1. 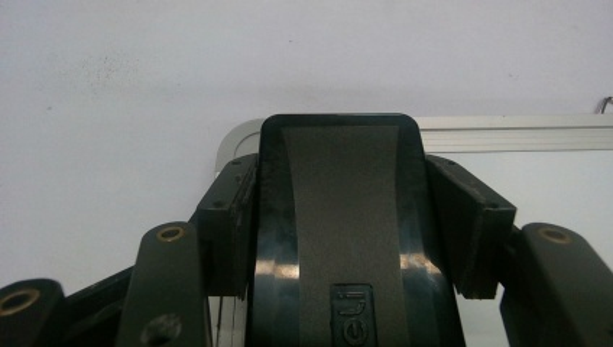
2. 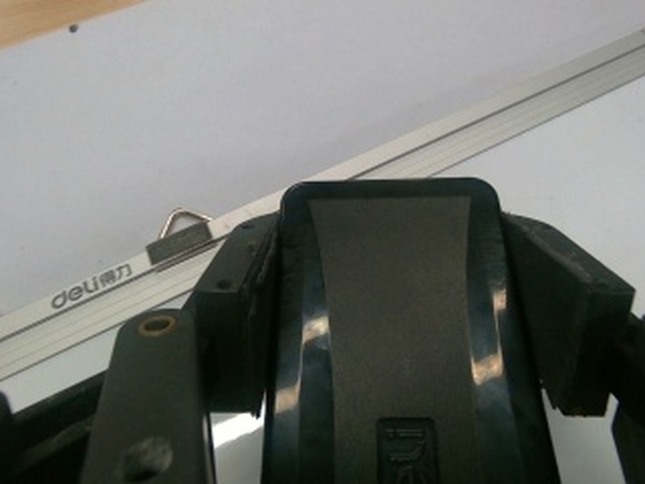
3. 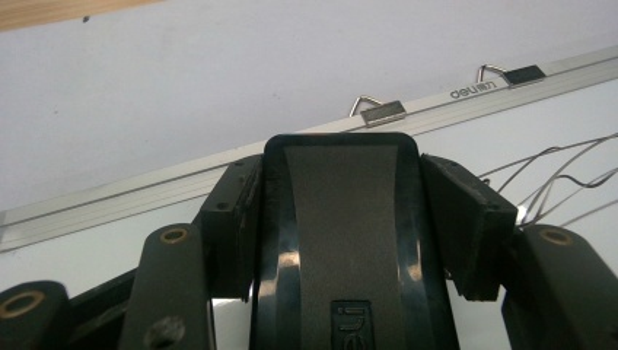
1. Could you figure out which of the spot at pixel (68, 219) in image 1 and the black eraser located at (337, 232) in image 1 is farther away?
The spot at pixel (68, 219) in image 1.
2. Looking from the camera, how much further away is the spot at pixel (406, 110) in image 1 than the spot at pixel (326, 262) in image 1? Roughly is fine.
About 8 centimeters.
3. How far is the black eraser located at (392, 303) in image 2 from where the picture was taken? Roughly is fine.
About 8 centimeters.
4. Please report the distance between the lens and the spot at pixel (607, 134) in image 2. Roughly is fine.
About 15 centimeters.
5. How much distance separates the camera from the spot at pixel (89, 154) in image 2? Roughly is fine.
About 17 centimeters.
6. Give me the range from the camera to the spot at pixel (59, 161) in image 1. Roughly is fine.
About 14 centimeters.
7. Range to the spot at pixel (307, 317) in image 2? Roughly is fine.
About 8 centimeters.
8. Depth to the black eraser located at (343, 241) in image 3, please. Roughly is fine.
About 8 centimeters.
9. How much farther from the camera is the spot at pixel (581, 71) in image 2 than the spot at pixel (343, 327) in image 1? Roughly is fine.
9 centimeters.
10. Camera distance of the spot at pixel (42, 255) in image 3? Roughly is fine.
About 12 centimeters.
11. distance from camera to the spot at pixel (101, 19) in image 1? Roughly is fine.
About 18 centimeters.
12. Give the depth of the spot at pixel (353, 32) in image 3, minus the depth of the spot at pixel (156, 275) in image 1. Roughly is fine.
13 centimeters.
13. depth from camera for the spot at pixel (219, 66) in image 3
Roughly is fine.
About 18 centimeters.
